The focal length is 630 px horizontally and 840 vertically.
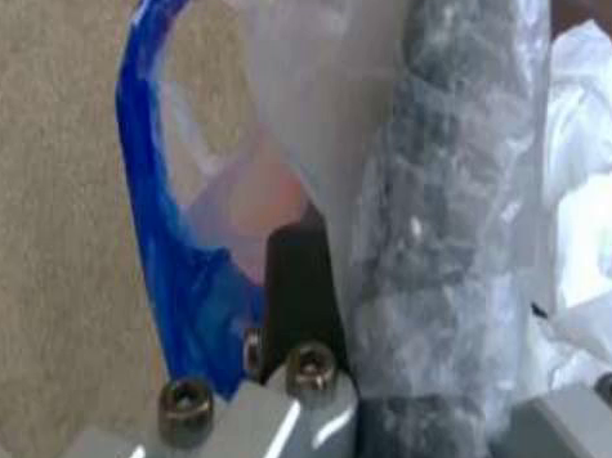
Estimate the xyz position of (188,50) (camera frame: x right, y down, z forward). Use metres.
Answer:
(-0.089, -0.101, 0.474)

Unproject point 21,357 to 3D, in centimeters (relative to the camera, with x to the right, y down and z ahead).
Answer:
(-18.9, 6.4, 41.4)

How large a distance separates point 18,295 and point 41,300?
0.015 meters

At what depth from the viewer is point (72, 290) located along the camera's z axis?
1.398 feet

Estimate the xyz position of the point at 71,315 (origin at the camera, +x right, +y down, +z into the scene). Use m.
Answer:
(-0.159, 0.044, 0.424)

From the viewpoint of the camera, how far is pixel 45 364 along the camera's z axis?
417 mm

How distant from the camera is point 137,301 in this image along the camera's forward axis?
43.8cm

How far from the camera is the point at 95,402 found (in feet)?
1.386

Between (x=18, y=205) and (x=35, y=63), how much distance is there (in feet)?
0.253

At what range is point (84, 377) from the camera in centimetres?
42.2

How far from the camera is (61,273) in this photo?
1.397ft

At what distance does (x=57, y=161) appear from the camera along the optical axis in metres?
0.435

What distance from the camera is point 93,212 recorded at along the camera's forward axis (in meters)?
0.436

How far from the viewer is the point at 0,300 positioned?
0.415 meters
